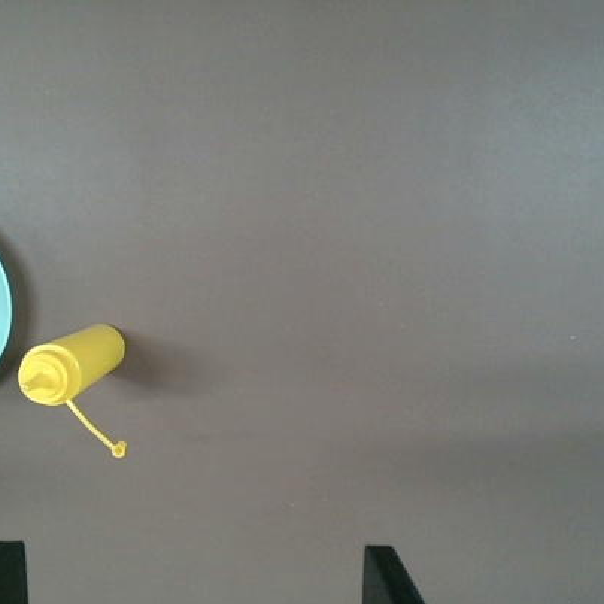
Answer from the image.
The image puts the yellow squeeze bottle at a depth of 42.9 cm.
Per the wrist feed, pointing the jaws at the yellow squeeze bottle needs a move up.
